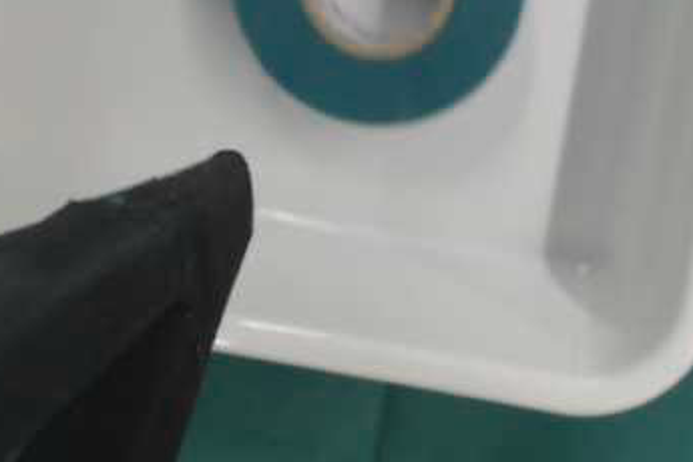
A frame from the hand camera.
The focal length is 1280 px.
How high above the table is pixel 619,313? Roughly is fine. Around 20 mm
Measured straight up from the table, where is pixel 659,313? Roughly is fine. Around 32 mm
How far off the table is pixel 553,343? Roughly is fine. Around 26 mm
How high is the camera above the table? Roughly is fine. Around 322 mm
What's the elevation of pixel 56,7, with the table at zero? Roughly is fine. Around 0 mm
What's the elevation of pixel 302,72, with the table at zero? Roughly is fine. Around 19 mm
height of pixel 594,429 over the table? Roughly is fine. Around 0 mm
